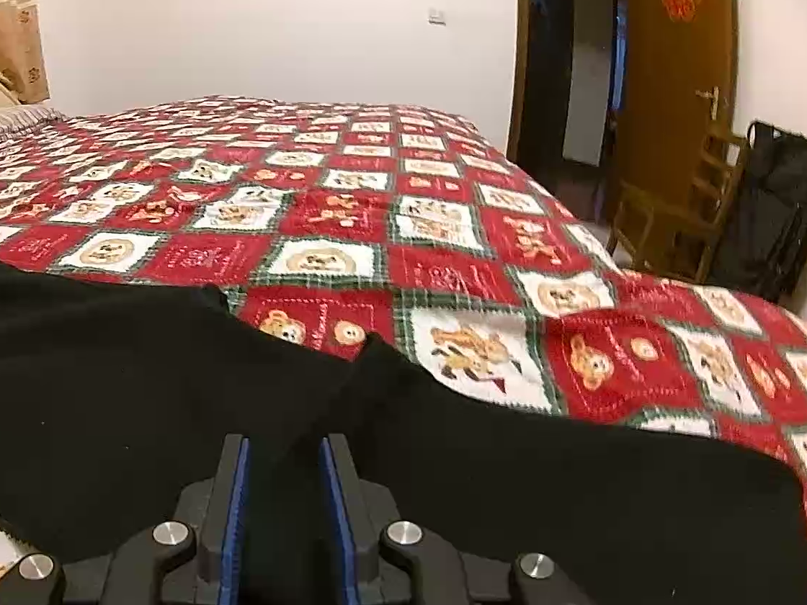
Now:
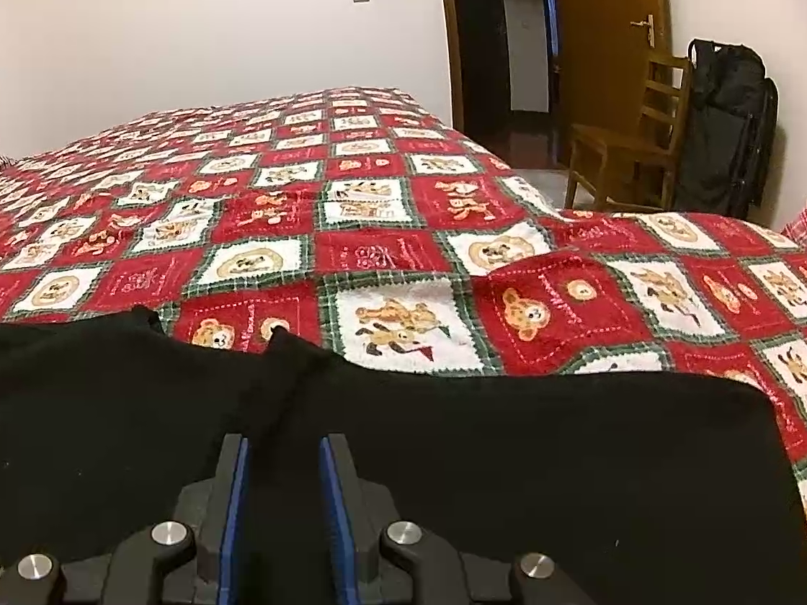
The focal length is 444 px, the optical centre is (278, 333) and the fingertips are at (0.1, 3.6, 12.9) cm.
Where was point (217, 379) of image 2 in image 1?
[292, 374]
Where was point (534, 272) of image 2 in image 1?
[601, 323]
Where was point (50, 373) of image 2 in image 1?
[104, 335]
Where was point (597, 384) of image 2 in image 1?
[659, 438]
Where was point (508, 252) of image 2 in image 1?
[574, 299]
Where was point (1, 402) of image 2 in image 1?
[44, 357]
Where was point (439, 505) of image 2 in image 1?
[489, 527]
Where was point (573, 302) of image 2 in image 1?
[636, 359]
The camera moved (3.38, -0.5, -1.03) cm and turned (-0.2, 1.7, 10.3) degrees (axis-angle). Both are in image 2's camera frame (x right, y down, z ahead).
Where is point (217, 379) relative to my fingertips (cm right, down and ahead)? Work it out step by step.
Same point in image 1: (292, 374)
Lens distortion: small
Without the rotation = (292, 374) rotated by (0.2, -1.7, -10.3) degrees = (286, 370)
Disparity in x = 286 − 217 = 69 px
Pixels from centre = 286 − 278 = 8 px
Depth = (focal length × move right − pixels from centre × move ahead) ÷ disparity = (444 × 3.38 − 8 × (-1.03)) ÷ 69 = (1500.72 − (-8.24)) ÷ 69 = 1508.96 ÷ 69 = 21.9 cm
Right of the camera = (x − centre x) × depth ÷ focal length = (217 − 278) × 21.9 ÷ 444 = -3.0 cm
Down from the camera = (y − centre y) × depth ÷ focal length = (379 − 333) × 21.9 ÷ 444 = 2.3 cm
Offset = (right, down, depth) − fingertips = (-3.0, 2.3, 21.9) − (0.1, 3.6, 12.9) = (-3.1, -1.3, 9.0) cm
If I closed now, would that point be between the fingertips? no
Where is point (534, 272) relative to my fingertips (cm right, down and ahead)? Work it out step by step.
Same point in image 1: (601, 323)
Lens distortion: too large to triangulate
Depth ≈ 24.4 cm
Right of the camera ≈ 16.1 cm
Down from the camera ≈ -3.9 cm
Offset = (right, down, depth) − fingertips = (16.1, -3.9, 24.4) − (0.1, 3.6, 12.9) = (16.0, -7.5, 11.5) cm
If I closed now, would that point be between the fingertips? no
